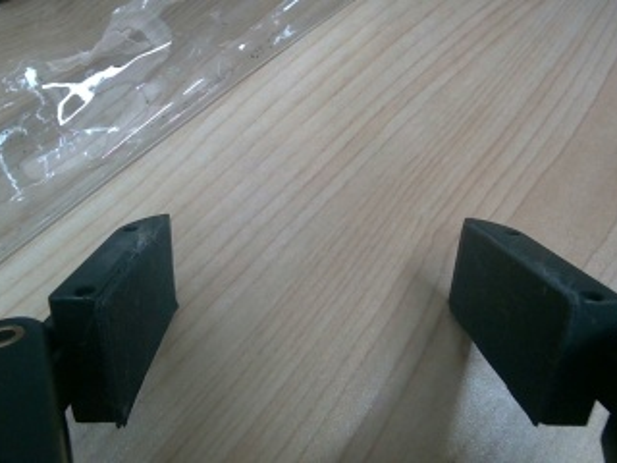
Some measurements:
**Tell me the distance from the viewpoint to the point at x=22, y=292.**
10.1 cm

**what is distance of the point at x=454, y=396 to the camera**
9.9 cm

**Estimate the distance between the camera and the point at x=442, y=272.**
11.3 cm

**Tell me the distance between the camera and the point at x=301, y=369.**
9.9 cm

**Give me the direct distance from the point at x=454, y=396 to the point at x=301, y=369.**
3.6 cm

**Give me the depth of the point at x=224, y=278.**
10.8 cm

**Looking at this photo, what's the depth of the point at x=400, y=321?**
10.7 cm

